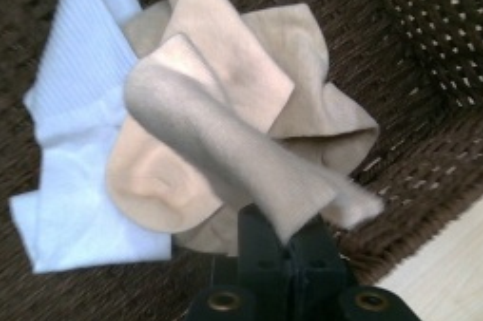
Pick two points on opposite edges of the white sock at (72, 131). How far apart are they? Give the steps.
True size ≈ 13.6 cm
Endpoints: (53, 27), (98, 264)
Size in pixels = √((98 − 53)² + (264 − 27)²) = 241 px
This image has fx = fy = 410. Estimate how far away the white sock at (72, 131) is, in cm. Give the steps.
Depth = focal length × true size ÷ size in pixels = 410 × 13.6 ÷ 241 = 23.1 cm
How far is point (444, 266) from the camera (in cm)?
32.2
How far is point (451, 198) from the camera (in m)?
0.196
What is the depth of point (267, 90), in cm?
22.4
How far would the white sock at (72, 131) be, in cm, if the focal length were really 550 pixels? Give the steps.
Depth = focal length × true size ÷ size in pixels = 550 × 13.6 ÷ 241 = 31.0 cm
